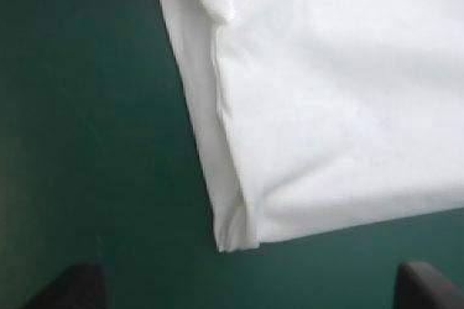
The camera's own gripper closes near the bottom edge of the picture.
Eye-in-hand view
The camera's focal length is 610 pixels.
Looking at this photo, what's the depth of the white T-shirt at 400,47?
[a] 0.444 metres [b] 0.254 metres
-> b
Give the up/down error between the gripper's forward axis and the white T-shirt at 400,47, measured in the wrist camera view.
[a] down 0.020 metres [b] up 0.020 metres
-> b
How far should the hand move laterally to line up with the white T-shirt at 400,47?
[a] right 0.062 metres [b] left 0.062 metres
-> a
